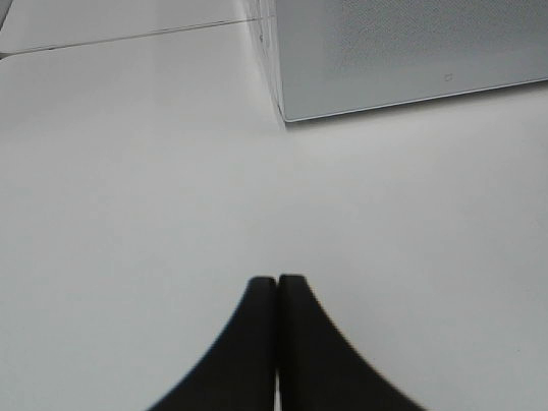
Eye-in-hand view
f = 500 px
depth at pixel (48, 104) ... 62.7 cm
